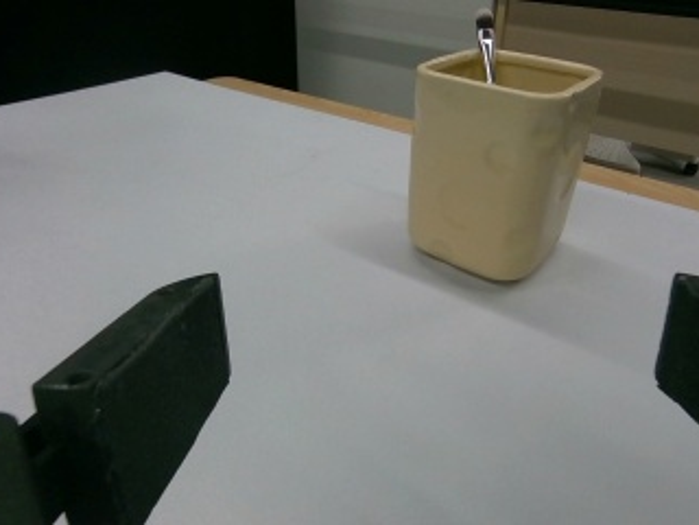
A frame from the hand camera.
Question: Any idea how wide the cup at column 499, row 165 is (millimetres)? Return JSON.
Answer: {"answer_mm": 94}

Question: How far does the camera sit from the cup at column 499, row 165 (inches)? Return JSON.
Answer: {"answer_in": 9.0}

